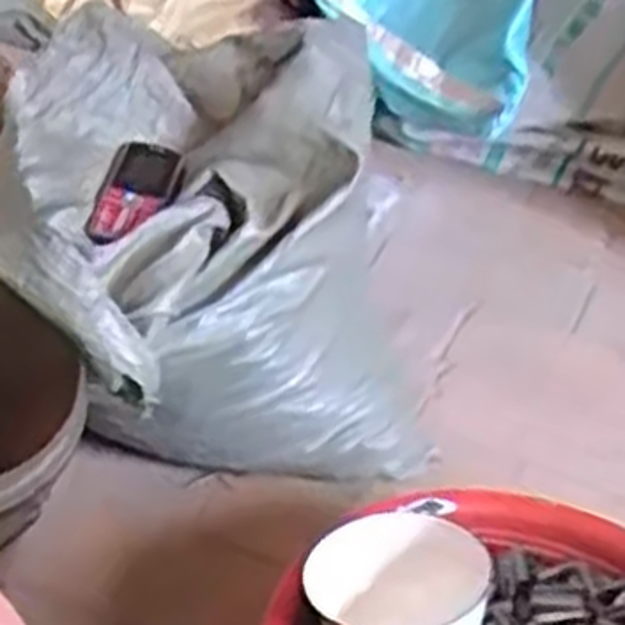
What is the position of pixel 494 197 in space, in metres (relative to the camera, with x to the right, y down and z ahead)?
(0.225, -0.142, 1.541)

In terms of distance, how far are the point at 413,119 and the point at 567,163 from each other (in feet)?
0.69

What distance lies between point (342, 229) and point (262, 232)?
0.08 m

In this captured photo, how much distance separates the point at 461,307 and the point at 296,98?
16.94 inches

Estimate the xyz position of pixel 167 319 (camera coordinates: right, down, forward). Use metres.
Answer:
(-0.108, 0.005, 0.883)

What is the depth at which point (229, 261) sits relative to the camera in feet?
3.04

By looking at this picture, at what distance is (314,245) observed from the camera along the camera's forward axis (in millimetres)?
962

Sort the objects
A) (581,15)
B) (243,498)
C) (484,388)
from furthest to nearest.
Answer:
(581,15)
(484,388)
(243,498)

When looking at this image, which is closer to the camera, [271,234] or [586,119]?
[271,234]

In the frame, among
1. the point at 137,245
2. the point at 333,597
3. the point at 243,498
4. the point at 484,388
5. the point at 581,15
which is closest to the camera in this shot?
the point at 333,597

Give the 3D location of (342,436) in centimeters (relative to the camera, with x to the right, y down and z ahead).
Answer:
(2.7, 11.3, 109.3)

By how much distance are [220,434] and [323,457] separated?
0.14 m

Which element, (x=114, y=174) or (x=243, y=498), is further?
(x=243, y=498)

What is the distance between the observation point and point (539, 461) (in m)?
1.20

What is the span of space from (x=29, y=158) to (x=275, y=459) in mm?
351

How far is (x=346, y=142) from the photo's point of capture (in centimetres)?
95.4

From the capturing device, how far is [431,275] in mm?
1323

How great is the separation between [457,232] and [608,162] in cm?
28.7

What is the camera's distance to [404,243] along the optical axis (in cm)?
135.7

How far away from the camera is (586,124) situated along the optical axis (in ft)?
5.12

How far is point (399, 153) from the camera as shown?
160.8 centimetres

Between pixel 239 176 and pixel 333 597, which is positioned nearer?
pixel 333 597

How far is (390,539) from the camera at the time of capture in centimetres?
86.7
